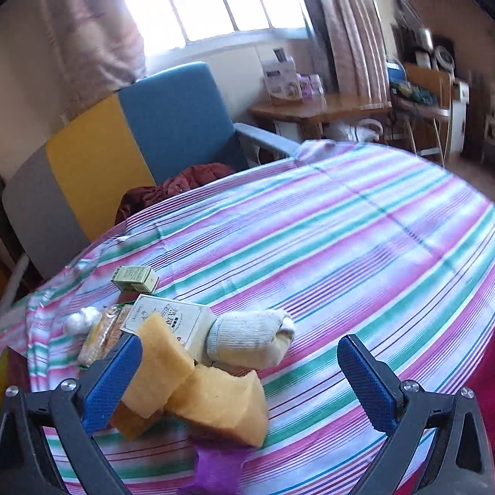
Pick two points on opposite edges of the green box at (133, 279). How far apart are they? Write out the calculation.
True size ≈ 3.9 cm
Edge pixels: (133, 292), (135, 265)
Size in the image = √((135 − 133)² + (292 − 265)²) = 27 px
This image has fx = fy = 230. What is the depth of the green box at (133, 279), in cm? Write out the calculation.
Depth = focal length × true size ÷ size in the image = 230 × 3.9 ÷ 27 = 33.2 cm
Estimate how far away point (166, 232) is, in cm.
41.0
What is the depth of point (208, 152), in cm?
84.0
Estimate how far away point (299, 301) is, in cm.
25.4
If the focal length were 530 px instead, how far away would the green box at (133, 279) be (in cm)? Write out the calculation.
Depth = focal length × true size ÷ size in the image = 530 × 3.9 ÷ 27 = 76.6 cm
